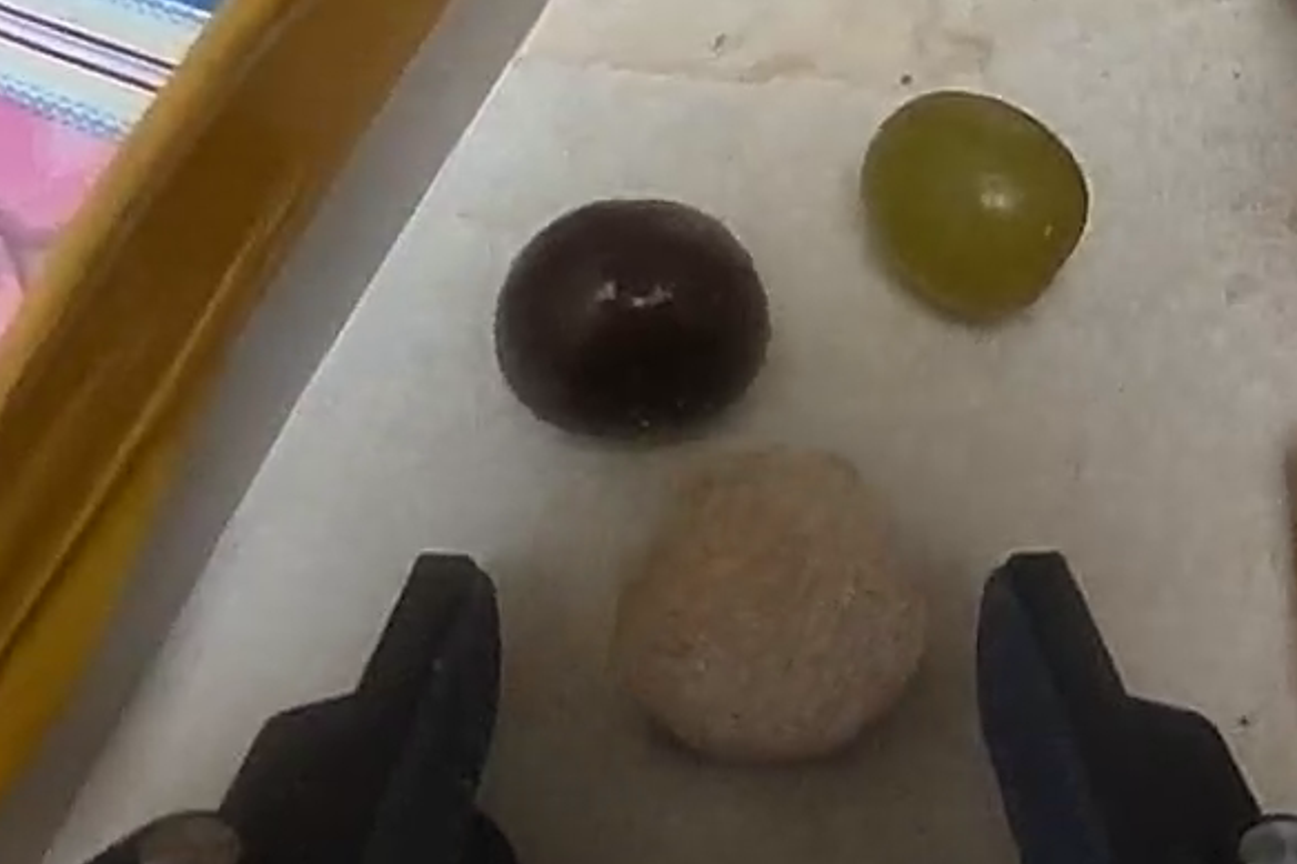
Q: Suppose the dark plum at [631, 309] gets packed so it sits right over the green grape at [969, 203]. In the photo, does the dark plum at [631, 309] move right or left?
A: Right
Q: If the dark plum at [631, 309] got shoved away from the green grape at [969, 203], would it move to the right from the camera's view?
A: No
